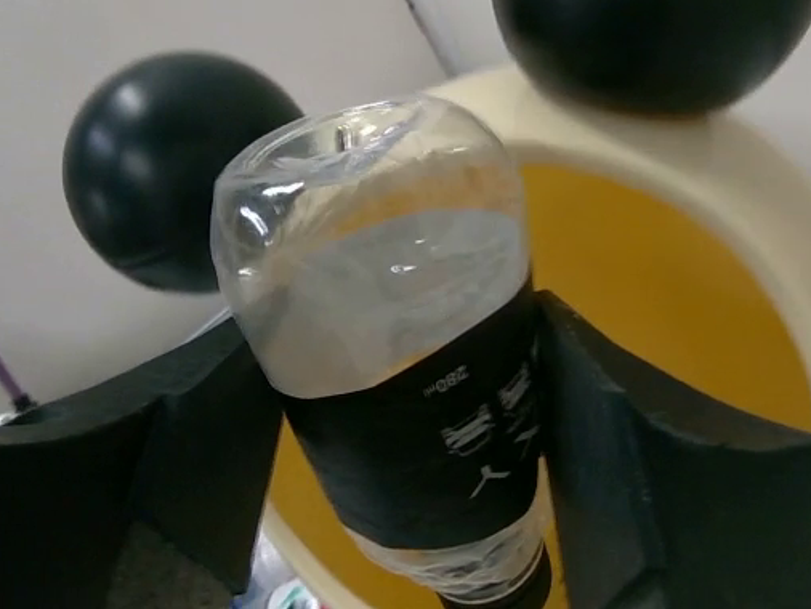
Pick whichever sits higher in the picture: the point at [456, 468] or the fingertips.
the fingertips

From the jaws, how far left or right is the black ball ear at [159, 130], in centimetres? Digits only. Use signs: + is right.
-6.7

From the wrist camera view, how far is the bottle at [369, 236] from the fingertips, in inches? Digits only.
2.0

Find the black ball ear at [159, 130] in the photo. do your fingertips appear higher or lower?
lower

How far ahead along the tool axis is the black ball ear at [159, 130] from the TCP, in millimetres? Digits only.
43

